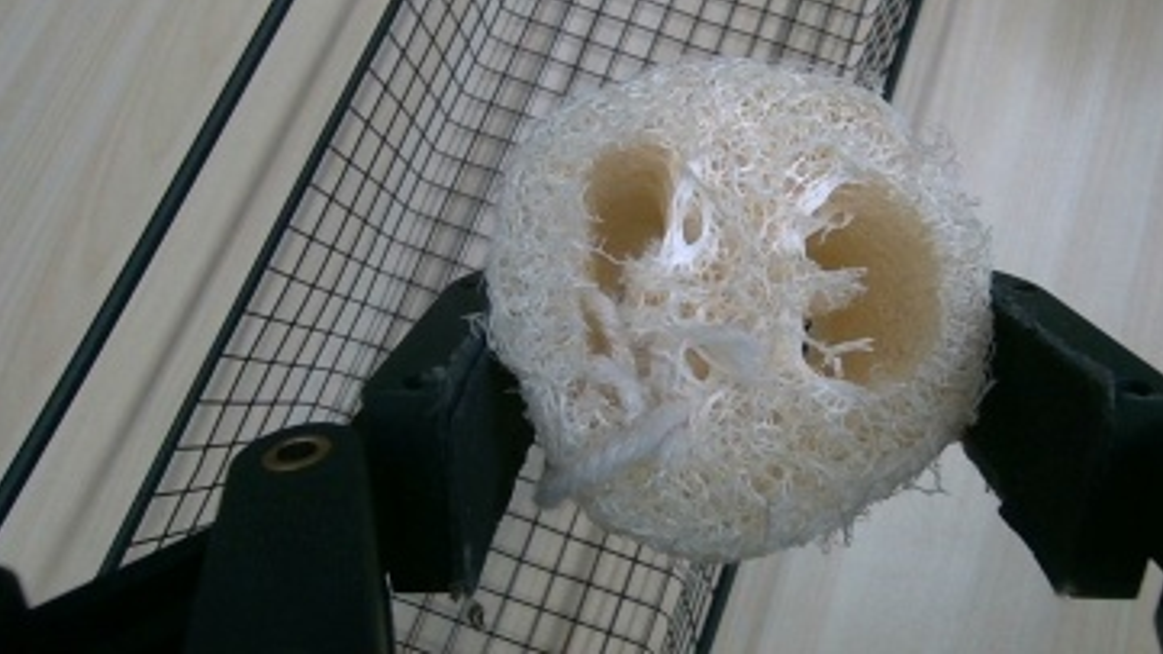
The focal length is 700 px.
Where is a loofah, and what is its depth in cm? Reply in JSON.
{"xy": [739, 259], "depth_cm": 8.0}
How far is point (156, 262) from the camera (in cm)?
26.2
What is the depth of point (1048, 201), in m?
0.286
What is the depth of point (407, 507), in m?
0.069
